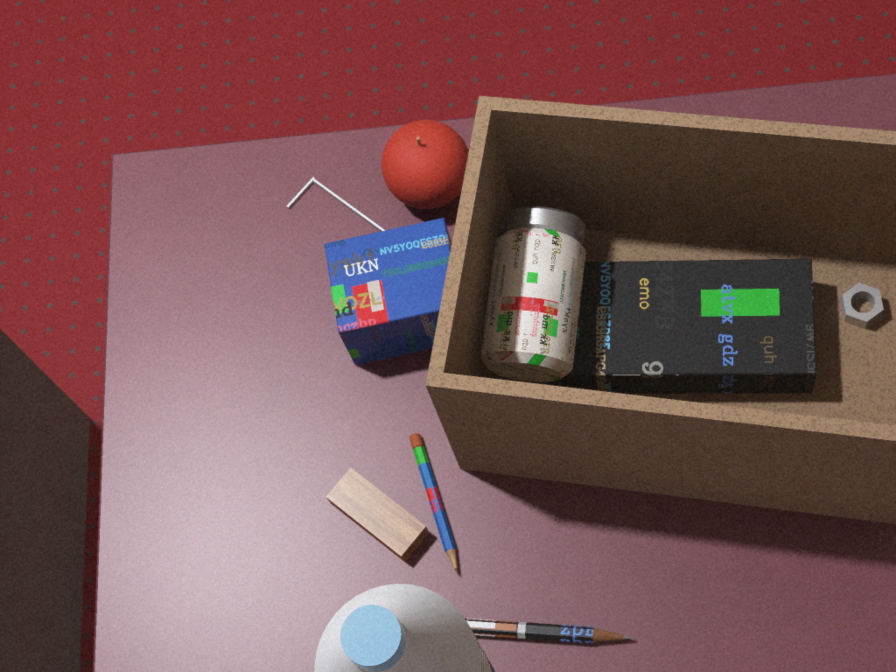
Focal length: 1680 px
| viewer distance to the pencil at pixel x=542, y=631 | 110.9cm |
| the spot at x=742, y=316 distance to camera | 113.9cm |
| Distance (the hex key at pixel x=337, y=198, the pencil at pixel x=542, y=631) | 36.3cm |
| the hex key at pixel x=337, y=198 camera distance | 125.7cm |
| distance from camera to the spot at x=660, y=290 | 115.4cm |
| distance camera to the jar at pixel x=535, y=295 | 109.7cm |
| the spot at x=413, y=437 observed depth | 117.4cm |
